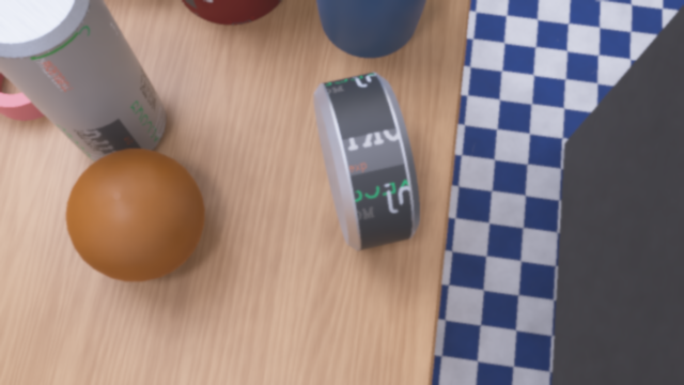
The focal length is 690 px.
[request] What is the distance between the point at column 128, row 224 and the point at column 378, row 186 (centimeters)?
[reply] 11.5 centimeters.
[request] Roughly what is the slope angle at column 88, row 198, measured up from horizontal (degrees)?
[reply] 25°.
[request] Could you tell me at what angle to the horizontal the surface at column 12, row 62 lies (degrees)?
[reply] 89°.
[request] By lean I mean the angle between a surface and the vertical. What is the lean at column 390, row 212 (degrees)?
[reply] 35°.
